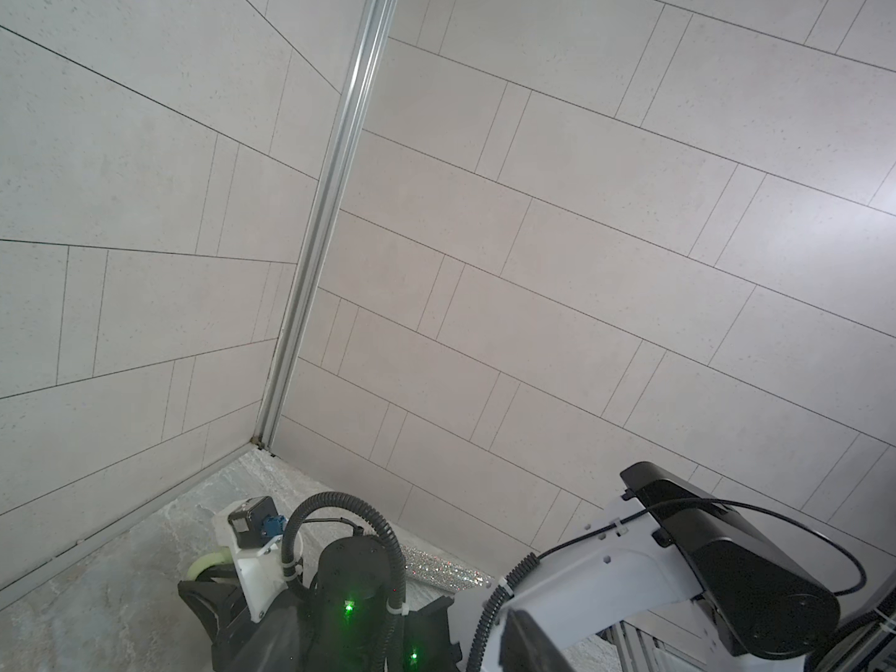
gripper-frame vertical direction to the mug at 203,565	down
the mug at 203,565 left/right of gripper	left
